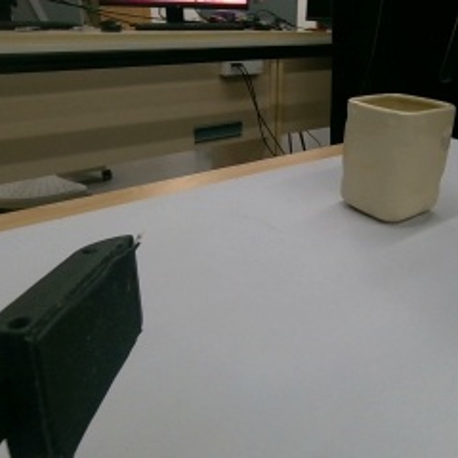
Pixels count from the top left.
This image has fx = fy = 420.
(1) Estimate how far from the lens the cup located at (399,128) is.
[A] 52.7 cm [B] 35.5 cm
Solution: B
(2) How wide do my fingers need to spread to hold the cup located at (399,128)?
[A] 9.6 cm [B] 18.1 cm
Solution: A
